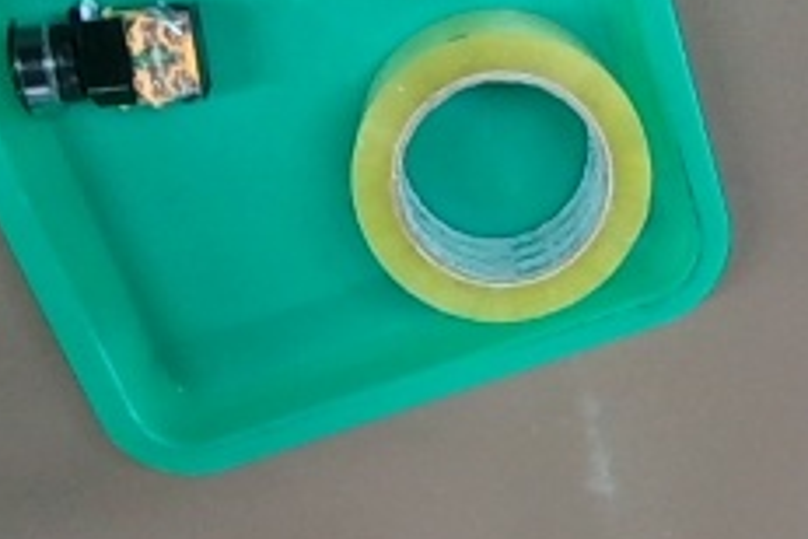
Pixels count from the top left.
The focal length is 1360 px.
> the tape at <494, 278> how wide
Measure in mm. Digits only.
109
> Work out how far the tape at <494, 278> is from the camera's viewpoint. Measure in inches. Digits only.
20.6
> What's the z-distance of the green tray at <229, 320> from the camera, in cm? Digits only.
55.4
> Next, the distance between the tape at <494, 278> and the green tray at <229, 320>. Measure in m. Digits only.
0.116
